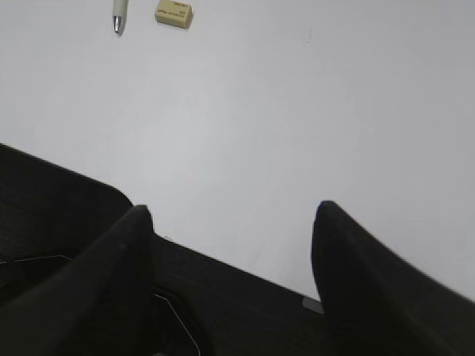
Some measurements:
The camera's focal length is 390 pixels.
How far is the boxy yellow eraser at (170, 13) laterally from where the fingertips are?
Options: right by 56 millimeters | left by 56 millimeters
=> left by 56 millimeters
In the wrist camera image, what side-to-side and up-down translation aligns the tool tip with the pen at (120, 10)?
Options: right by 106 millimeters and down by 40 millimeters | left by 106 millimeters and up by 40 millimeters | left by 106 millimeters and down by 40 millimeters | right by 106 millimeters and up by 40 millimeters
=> left by 106 millimeters and up by 40 millimeters
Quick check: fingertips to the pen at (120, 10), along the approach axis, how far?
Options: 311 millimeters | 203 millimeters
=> 311 millimeters
